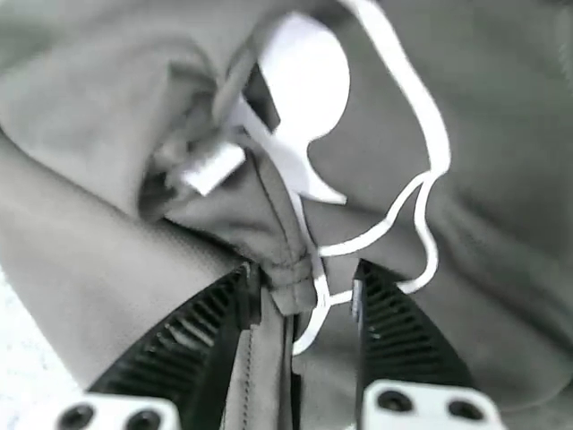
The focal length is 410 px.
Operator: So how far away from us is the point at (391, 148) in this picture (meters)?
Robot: The camera is 0.150 meters from the point at (391, 148).
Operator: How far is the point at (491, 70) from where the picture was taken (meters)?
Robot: About 0.139 meters.
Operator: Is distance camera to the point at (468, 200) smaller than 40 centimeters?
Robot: Yes.
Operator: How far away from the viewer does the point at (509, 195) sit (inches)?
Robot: Roughly 6.1 inches.
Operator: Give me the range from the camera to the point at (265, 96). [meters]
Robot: About 0.146 meters.
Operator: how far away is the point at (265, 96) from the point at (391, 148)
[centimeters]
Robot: I'd say 5.0 centimeters.
